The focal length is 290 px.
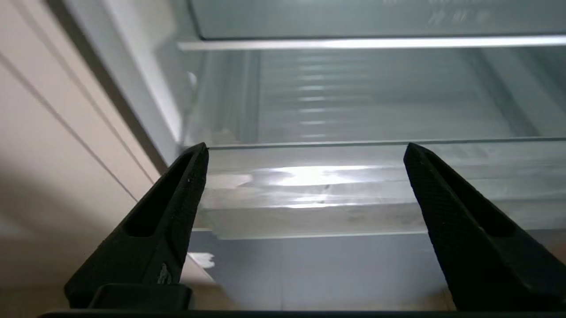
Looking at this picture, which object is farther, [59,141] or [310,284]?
[310,284]

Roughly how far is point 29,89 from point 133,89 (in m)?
0.115

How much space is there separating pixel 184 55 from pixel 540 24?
1.098 feet

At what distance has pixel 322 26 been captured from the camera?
25.2 cm

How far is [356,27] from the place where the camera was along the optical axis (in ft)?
0.823

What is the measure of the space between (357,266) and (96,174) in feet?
1.572

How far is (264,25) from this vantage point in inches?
9.72

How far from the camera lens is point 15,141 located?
355mm

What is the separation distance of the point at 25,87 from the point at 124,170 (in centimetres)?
15.7

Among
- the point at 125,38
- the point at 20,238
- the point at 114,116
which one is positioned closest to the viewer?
the point at 125,38

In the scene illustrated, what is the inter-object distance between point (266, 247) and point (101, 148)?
274mm

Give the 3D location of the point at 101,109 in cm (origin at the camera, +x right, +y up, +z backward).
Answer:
(-20.5, 5.6, -32.2)

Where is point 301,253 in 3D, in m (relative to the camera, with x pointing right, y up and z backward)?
(0.031, -0.160, -0.486)

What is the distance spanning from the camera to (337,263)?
542 mm

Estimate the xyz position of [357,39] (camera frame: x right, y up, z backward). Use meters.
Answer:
(0.068, 0.110, -0.261)

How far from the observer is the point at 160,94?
28.8cm

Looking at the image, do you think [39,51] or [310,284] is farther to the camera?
[310,284]

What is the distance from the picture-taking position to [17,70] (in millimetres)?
273

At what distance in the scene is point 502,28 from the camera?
26.4 cm

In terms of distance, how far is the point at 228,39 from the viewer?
0.853ft

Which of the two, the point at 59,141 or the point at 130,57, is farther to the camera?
the point at 59,141

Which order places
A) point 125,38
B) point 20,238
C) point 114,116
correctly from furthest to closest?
1. point 20,238
2. point 114,116
3. point 125,38

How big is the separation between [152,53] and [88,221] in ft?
1.449
